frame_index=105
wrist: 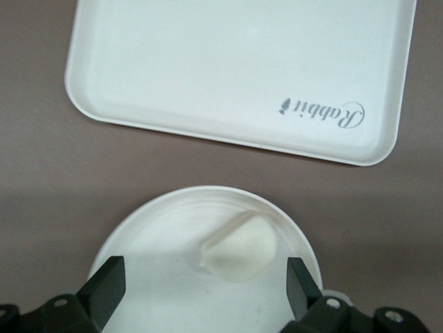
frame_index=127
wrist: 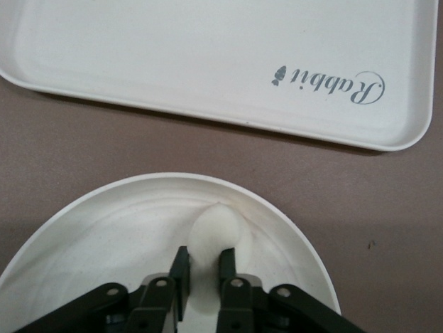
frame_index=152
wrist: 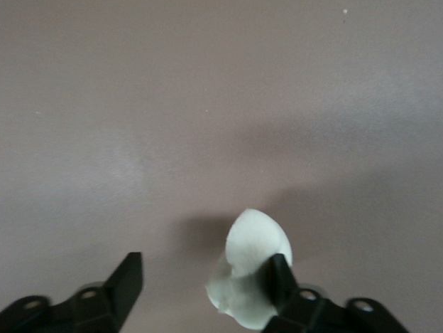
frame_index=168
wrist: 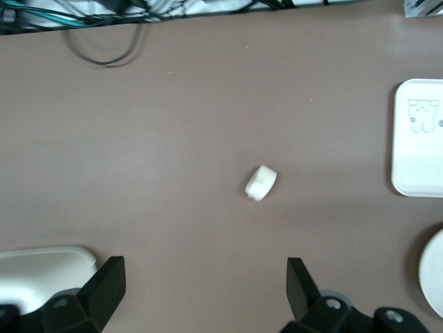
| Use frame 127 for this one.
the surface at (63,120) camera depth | 7 inches |
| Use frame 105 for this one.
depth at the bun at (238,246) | 9 inches |
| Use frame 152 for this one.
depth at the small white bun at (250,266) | 6 inches |
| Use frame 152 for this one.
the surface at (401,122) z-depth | 9 inches |
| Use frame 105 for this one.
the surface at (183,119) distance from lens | 10 inches |
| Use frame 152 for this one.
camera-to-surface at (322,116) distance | 9 inches |
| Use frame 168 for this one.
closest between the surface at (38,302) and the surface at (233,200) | the surface at (38,302) |
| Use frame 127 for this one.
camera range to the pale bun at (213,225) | 6 inches |
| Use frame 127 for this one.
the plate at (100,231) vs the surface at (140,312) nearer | the surface at (140,312) |
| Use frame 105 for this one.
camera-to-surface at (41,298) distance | 9 inches |
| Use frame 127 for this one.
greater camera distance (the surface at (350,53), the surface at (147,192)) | the surface at (350,53) |
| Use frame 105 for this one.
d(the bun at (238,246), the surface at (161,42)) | 8 inches |
